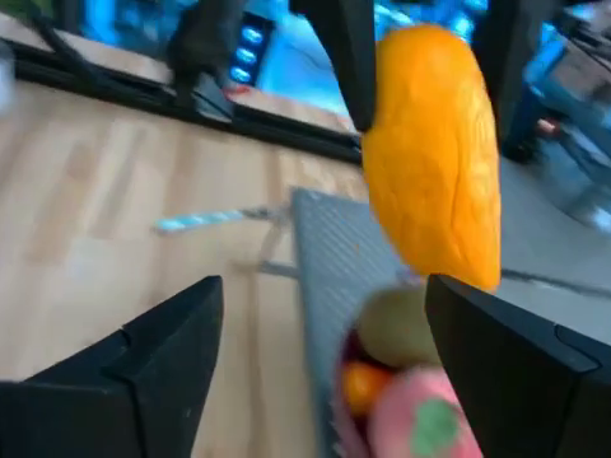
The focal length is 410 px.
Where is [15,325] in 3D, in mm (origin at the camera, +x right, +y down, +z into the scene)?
(-269, 89, 376)

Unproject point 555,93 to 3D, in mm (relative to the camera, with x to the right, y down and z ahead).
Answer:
(2031, -1102, 3384)

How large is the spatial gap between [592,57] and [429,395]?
4.05m

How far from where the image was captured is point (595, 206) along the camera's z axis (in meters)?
3.14

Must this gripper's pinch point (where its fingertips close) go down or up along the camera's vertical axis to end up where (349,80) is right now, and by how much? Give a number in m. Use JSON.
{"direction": "up", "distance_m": 0.076}

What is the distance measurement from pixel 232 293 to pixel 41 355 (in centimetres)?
20.1

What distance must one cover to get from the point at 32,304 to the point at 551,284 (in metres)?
2.57

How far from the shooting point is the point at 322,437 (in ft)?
0.91

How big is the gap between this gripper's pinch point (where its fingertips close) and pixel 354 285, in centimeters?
28.0

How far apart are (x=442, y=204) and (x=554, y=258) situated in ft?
9.27

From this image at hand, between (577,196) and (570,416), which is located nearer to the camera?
(570,416)

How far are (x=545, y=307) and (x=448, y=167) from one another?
2401 millimetres

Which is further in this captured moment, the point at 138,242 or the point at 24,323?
the point at 138,242

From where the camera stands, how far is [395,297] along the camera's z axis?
240 millimetres

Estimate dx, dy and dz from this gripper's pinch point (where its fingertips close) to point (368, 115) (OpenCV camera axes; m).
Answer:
(0.017, -0.062, 0.052)

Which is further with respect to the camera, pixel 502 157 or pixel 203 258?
pixel 502 157

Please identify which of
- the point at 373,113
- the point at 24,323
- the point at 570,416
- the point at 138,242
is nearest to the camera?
the point at 570,416

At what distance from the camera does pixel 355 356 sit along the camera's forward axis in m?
0.24

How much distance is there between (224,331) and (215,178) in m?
0.26

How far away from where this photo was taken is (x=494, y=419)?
0.08 meters

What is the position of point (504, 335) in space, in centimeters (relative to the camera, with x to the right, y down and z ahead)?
(3.6, 1.9, 7.6)

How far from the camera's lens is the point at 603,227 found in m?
3.16

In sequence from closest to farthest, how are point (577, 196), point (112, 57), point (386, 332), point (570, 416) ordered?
point (570, 416) < point (386, 332) < point (112, 57) < point (577, 196)

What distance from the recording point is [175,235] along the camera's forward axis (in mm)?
518

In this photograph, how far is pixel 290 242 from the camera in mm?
589

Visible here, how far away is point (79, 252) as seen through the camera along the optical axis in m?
0.45

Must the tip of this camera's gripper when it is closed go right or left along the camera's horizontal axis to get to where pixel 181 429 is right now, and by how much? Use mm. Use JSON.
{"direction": "left", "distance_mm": 31}
